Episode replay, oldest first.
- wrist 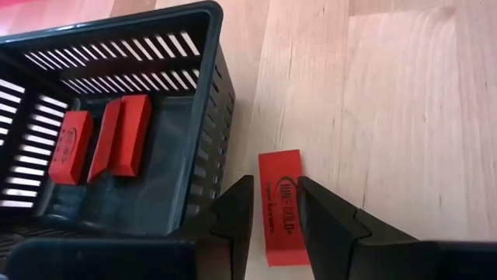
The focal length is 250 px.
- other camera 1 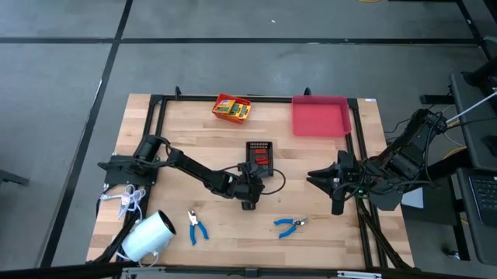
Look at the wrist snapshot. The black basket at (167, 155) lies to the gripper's left.
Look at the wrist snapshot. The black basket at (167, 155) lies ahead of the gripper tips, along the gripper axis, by 4.2 centimetres.
